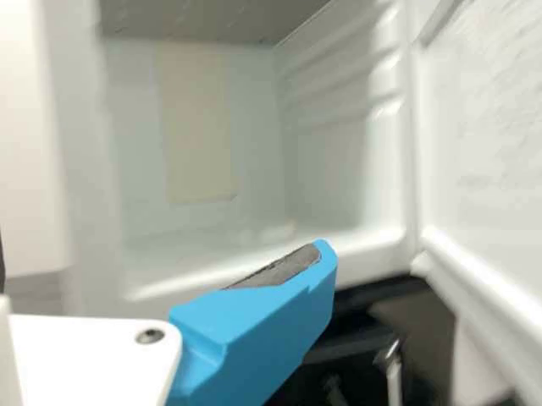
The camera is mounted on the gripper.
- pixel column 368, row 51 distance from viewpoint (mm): 394
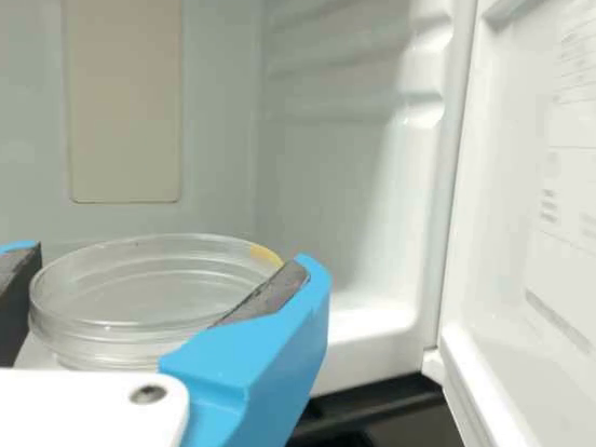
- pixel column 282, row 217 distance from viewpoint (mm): 471
